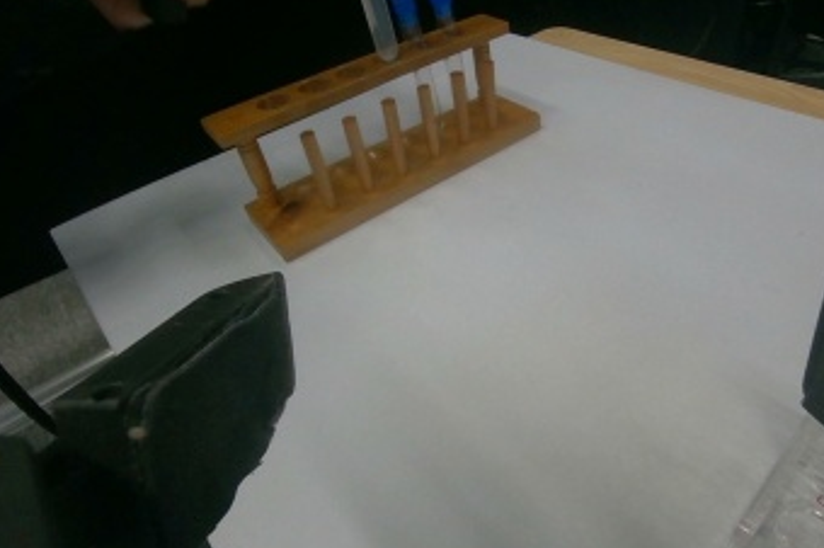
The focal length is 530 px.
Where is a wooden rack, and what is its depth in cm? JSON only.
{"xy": [304, 212], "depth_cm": 37.2}
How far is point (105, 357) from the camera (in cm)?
115.8
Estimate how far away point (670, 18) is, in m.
1.502
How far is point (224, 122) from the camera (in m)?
0.330
